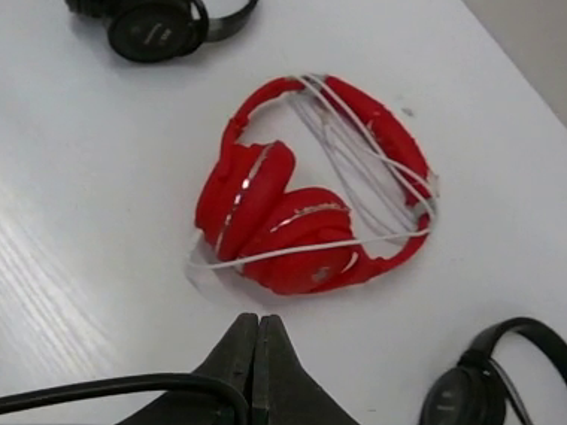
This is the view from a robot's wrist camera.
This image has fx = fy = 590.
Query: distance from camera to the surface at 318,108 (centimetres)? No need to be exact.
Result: approx. 51 cm
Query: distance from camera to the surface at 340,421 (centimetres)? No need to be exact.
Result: approx. 8 cm
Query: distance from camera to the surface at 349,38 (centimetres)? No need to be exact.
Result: approx. 55 cm
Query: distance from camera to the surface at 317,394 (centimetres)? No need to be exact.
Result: approx. 9 cm
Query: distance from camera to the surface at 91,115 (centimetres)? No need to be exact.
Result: approx. 45 cm
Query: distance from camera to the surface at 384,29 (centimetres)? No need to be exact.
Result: approx. 57 cm
